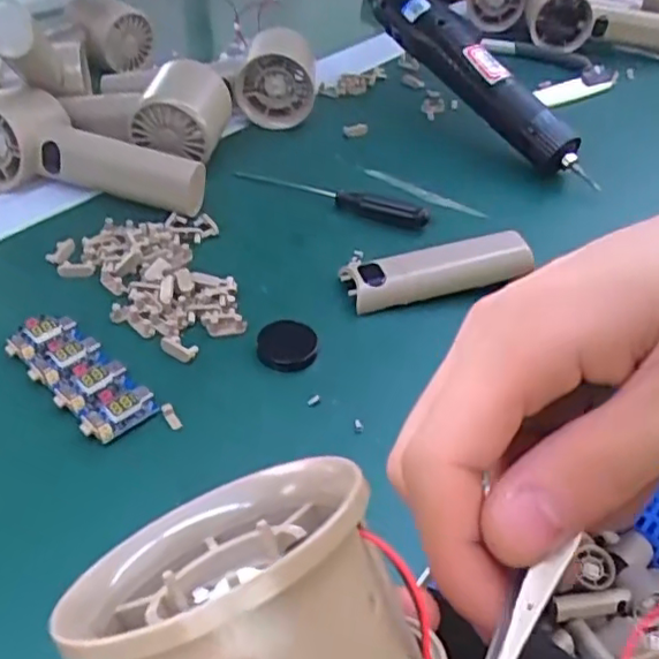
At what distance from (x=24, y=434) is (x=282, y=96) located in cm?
31.6

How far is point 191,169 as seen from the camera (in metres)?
0.403

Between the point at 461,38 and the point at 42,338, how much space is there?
0.364 m

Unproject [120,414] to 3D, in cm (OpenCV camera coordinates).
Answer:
(-8.9, 3.6, 29.3)

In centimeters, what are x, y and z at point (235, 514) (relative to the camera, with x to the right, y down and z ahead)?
(-2.0, 4.0, 14.8)

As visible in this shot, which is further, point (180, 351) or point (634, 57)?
point (634, 57)

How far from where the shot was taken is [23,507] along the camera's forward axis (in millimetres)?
279

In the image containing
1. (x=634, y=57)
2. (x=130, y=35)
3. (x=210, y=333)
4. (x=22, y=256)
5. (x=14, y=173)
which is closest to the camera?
(x=210, y=333)

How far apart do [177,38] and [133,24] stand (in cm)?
60.1

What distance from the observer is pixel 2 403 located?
0.303m

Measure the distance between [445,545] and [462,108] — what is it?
429 millimetres

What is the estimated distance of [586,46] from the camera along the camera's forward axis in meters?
0.673

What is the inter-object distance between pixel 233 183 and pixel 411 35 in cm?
19.5

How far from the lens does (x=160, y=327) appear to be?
34.7 centimetres

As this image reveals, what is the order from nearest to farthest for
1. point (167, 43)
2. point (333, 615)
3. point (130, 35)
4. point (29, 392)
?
point (333, 615) → point (29, 392) → point (130, 35) → point (167, 43)

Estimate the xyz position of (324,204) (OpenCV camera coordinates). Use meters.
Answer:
(-0.003, -0.080, 0.440)

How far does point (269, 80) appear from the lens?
49.9cm

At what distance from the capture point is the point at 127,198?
1.384 feet

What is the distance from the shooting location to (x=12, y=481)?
0.930ft

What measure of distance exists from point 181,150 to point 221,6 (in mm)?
816

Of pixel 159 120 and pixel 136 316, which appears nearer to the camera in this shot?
pixel 136 316

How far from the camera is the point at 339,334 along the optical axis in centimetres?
35.3
